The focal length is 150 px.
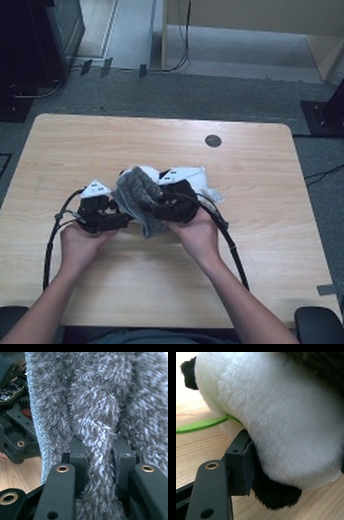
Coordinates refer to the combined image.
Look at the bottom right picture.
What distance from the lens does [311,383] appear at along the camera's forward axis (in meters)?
0.077

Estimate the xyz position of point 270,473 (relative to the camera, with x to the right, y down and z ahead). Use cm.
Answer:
(0.6, 2.2, 8.7)

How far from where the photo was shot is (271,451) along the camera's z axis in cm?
8.3

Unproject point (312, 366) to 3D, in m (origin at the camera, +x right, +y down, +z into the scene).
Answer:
(0.027, -0.035, 0.073)

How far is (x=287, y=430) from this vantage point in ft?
0.265

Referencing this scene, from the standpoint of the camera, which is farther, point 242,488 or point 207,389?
point 207,389

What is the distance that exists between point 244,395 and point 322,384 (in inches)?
1.67

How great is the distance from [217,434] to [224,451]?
2.1cm

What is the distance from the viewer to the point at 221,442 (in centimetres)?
15.9

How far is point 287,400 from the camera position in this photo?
8.7cm

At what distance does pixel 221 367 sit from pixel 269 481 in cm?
7.1

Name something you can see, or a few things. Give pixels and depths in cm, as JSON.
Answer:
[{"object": "plush panda", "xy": [287, 418], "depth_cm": 8.1}]

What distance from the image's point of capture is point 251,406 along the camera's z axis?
83 millimetres

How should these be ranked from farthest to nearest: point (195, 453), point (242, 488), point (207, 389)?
1. point (195, 453)
2. point (207, 389)
3. point (242, 488)

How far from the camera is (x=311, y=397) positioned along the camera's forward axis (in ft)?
0.277

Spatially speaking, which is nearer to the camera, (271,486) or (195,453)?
(271,486)

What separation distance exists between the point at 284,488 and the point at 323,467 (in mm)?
26

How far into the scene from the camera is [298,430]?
9.1cm
